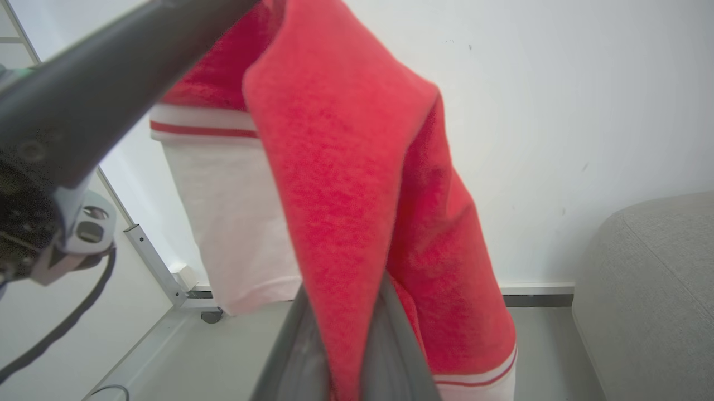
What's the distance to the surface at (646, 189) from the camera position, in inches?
17.9 inches.

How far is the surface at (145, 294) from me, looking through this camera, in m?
0.789 meters.

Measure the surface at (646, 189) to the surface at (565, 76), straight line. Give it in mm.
248 millimeters.

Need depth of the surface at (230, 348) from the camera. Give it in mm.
752 millimeters.

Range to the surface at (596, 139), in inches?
17.5 inches.

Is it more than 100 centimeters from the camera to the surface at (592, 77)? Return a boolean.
False

